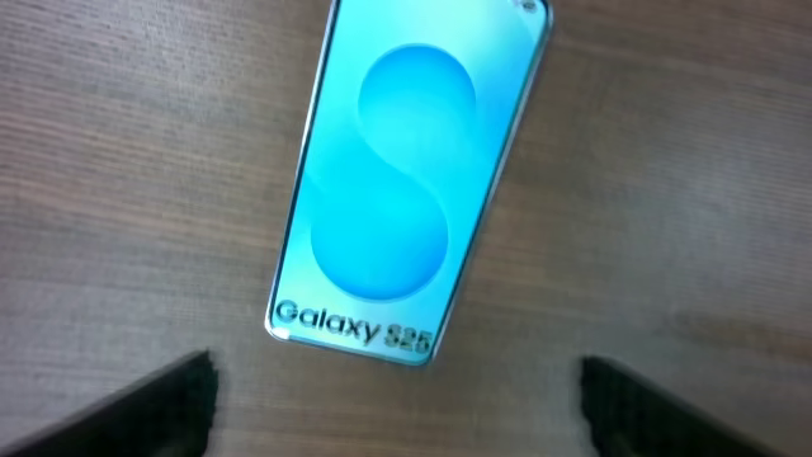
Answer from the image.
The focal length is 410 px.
How far must the end effector move forward until its tips are level with the phone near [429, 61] (m)? Answer: about 0.083 metres
Side offset from my fingertips to the phone (m)? Answer: right: 0.008 metres
Report the phone's offset above or below the gripper's aim line in the gripper frame. [m] Answer: up: 0.062 metres
